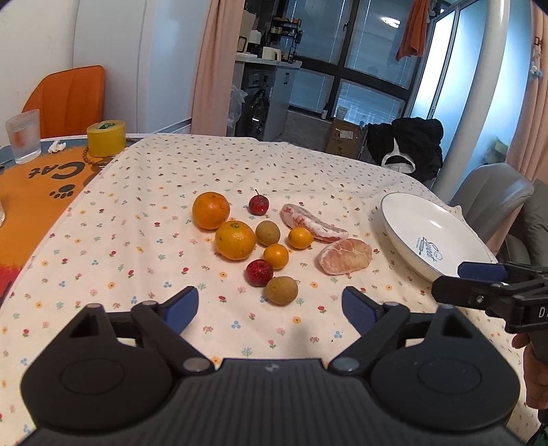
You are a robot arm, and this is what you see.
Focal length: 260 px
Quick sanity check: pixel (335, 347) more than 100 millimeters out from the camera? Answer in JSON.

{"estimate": true}

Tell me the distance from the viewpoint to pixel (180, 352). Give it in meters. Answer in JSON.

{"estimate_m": 0.064}

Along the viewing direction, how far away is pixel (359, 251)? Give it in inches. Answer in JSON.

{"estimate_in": 10.8}

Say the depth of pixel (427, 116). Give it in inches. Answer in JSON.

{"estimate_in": 61.6}

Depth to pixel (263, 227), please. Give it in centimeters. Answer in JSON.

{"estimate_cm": 27.0}

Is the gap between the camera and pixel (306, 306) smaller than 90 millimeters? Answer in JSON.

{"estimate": false}

